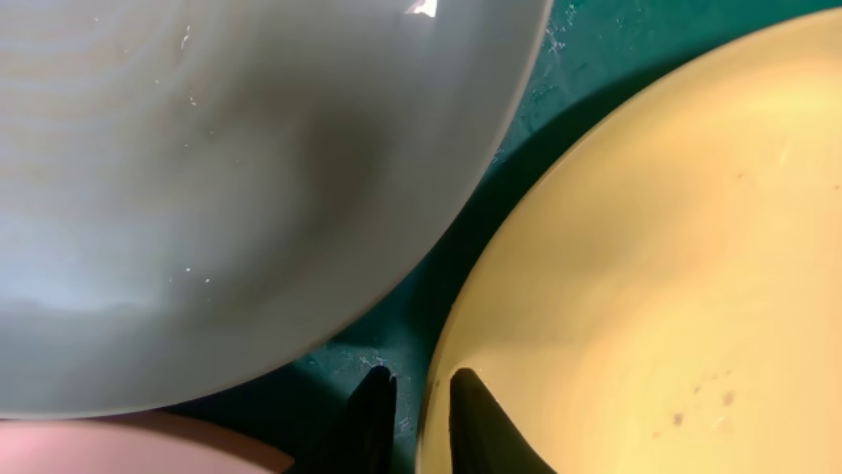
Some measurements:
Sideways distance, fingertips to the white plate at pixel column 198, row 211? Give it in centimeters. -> Left: 4.9 centimeters
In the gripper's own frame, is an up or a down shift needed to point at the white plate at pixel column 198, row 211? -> Up
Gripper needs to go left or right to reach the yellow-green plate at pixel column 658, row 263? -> Right
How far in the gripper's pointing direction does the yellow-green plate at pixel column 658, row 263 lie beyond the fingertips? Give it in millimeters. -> Around 22 millimeters
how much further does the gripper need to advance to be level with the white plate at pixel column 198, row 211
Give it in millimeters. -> Around 16 millimeters
